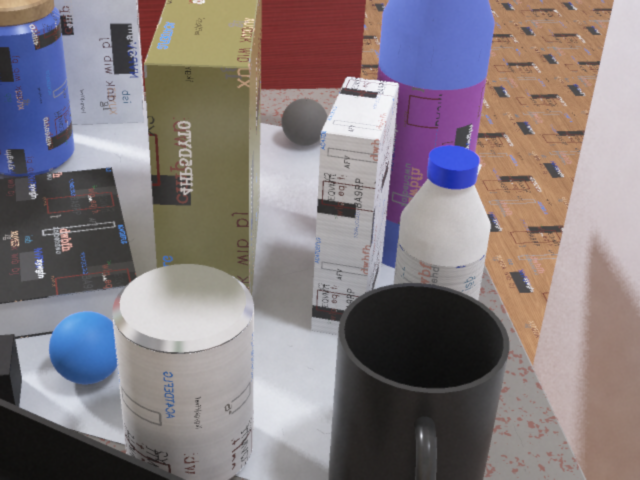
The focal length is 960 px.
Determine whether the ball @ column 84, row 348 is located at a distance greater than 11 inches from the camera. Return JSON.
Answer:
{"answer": true}
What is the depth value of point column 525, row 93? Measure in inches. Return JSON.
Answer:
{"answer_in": 123}
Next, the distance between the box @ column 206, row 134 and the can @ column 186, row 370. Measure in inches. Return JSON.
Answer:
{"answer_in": 6}
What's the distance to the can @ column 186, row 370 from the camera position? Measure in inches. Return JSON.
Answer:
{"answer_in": 19}
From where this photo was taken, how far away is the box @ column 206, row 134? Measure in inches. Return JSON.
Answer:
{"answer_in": 22}
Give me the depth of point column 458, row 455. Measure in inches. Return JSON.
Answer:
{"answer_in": 19}
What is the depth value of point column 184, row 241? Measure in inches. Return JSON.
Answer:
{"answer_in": 24}
